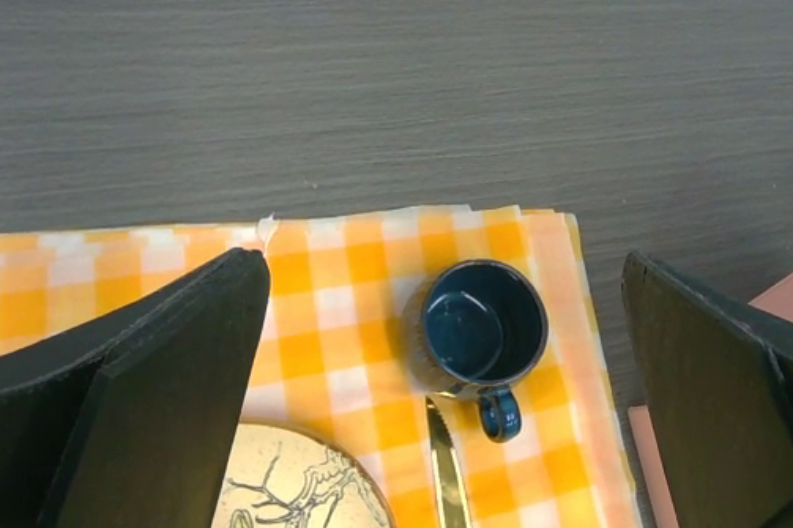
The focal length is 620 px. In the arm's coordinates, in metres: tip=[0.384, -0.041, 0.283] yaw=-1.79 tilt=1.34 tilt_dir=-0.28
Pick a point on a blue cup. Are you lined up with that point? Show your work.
Blue cup: pixel (475, 322)
Where the gripper would land if lowered straight down: (344, 399)
Offset right in the picture ~ 0.083 m
Offset up in the picture ~ 0.051 m
Picture right, in the arm's axes = (cos(yaw), sin(yaw)) = (cos(-1.79), sin(-1.79)) = (-0.217, -0.976)
Picture up, in the arm's axes = (-sin(yaw), cos(yaw)) = (0.976, -0.217)
Move = offset right * picture right + offset up * picture up = 0.083 * (-0.217, -0.976) + 0.051 * (0.976, -0.217) = (0.032, -0.092) m
Target = tip + move = (0.384, -0.041) + (0.032, -0.092) = (0.416, -0.133) m
Distance to move = sqrt(0.032**2 + (-0.092)**2) = 0.097 m
Lined up (within 0.02 m)? 0.097 >= 0.02, so no
